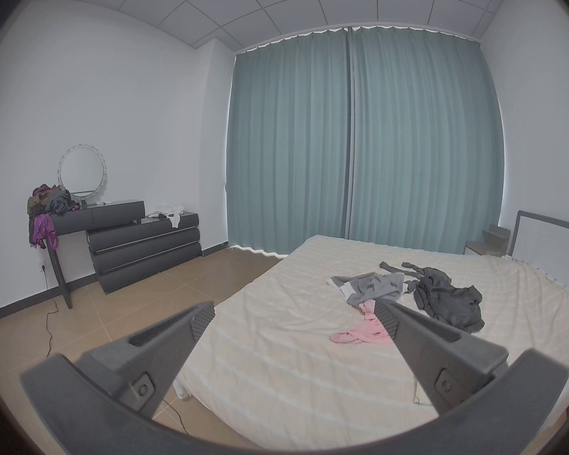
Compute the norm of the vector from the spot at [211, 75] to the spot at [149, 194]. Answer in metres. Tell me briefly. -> About 1.64 m, straight-line.
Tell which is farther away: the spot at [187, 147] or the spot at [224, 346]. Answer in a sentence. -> The farther one is the spot at [187, 147].
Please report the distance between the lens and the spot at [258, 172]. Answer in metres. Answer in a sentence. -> I'd say 2.01 m.
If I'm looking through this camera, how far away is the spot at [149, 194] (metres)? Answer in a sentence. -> It's roughly 1.56 m from the lens.
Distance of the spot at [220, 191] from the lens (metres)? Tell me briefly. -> Roughly 2.19 m from the viewpoint.
